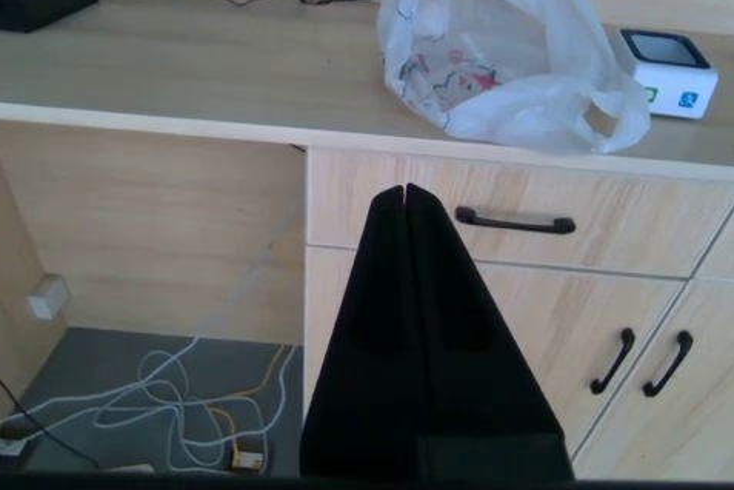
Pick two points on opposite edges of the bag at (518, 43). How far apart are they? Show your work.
Physical size ~ 25.3 cm
Opposite edges: (380, 43), (608, 43)
Size in pixels = 608 - 380 = 228 px
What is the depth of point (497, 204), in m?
0.546
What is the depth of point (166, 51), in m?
0.605
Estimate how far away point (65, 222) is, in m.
1.219
